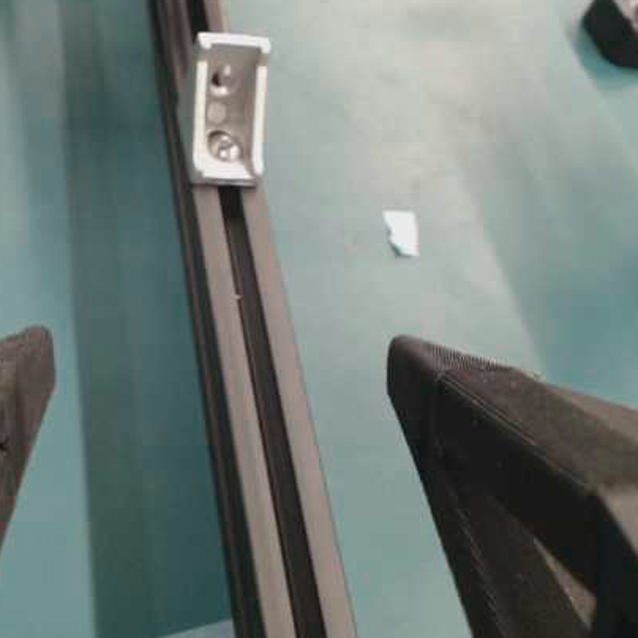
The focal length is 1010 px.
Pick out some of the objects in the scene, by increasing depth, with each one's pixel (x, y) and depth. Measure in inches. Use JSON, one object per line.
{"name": "silver metal corner bracket", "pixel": [226, 100], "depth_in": 10.6}
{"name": "small white paper scrap", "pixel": [401, 225], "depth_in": 12.6}

